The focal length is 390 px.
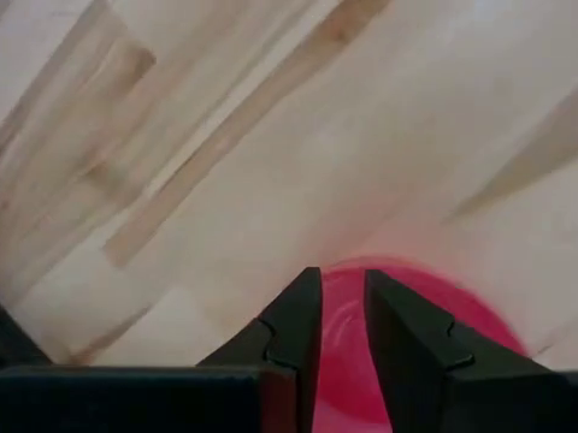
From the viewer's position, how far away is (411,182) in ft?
0.625

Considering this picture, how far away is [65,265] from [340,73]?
195mm

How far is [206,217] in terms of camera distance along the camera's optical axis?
8.47 inches

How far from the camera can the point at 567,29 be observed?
0.537ft

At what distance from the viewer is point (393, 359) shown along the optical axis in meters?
0.077

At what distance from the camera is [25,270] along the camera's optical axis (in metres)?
0.246

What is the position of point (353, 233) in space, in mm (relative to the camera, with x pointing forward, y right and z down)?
(202, 34, 9)

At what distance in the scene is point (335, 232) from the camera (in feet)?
0.667

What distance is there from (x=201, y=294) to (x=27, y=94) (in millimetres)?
147

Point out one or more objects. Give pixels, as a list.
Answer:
- red-pink bowl (472,315)

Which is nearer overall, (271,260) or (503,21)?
(503,21)

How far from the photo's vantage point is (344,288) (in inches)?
8.20

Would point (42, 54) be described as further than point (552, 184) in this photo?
Yes

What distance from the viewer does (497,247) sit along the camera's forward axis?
189 millimetres

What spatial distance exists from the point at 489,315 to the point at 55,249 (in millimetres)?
250

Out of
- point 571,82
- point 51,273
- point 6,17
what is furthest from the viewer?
point 51,273

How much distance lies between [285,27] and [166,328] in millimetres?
181

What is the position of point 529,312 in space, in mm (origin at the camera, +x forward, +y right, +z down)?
(193, 123, 49)
